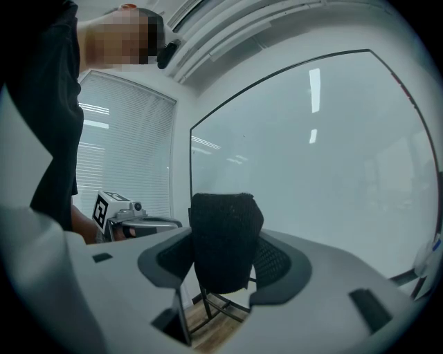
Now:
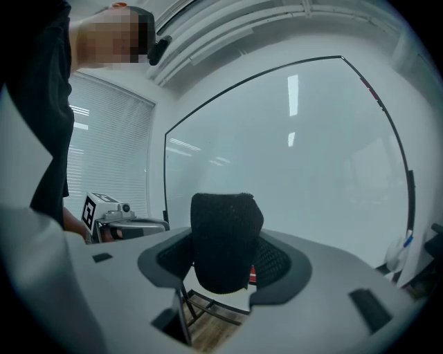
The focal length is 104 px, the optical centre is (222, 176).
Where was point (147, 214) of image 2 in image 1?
[170, 212]
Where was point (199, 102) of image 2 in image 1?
[221, 98]
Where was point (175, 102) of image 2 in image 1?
[196, 99]
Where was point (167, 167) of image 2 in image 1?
[193, 164]
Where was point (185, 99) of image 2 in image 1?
[206, 96]
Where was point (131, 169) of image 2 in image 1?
[154, 166]
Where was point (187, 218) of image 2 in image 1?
hidden
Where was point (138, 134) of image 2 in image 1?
[160, 131]
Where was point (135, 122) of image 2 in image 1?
[157, 120]
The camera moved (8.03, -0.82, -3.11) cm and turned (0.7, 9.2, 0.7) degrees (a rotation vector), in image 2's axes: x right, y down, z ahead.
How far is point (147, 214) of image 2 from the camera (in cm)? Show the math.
Match in image 1: (170, 212)
Lens distortion: too large to triangulate
Depth: about 81.5 cm
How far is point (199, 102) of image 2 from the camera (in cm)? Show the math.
Match in image 1: (221, 98)
Lens distortion: too large to triangulate
Depth: about 101.1 cm
